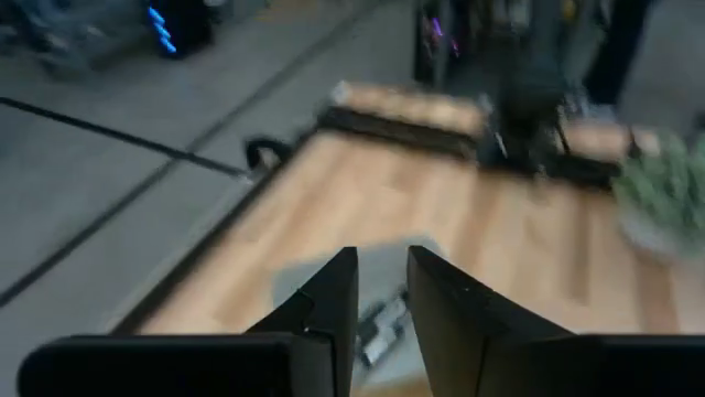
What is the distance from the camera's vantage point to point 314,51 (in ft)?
10.746

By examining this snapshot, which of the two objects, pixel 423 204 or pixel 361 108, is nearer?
pixel 423 204

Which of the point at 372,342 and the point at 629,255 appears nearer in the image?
the point at 372,342

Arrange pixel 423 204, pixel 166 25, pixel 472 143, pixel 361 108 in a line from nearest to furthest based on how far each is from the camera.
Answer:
pixel 423 204
pixel 472 143
pixel 361 108
pixel 166 25

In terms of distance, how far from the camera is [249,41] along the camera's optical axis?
11.799 feet

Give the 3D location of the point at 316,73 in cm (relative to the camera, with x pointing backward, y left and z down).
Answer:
(-292.3, 31.2, -105.7)

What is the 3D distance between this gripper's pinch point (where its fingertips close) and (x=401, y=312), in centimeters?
33.6

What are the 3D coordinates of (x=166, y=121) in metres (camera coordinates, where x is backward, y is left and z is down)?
(-2.558, 1.355, -0.580)

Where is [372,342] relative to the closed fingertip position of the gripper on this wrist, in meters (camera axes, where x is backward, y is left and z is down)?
(-0.292, -0.010, 0.139)

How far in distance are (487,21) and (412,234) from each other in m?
2.711

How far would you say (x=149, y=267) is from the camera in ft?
5.230

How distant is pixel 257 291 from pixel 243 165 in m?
1.735

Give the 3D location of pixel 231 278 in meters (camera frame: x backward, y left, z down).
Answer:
(-0.490, 0.169, 0.105)

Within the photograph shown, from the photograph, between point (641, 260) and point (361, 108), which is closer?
point (641, 260)

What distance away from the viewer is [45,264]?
1.655 m

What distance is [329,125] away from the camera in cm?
72.5

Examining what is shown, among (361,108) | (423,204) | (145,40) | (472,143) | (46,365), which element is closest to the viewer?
(46,365)

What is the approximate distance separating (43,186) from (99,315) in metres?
1.185

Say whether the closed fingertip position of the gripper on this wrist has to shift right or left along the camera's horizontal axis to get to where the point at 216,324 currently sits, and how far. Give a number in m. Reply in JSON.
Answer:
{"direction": "left", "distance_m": 0.182}

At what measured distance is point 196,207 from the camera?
73.13 inches

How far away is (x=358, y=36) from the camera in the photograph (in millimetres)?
3441

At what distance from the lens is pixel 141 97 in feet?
9.407

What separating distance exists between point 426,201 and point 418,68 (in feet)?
7.532

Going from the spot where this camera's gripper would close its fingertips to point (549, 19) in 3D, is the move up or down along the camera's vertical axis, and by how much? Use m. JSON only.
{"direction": "up", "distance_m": 0.269}

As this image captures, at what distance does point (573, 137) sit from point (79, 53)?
13.126 feet

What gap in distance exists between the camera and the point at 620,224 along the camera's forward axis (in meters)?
0.503

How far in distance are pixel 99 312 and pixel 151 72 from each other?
2537mm
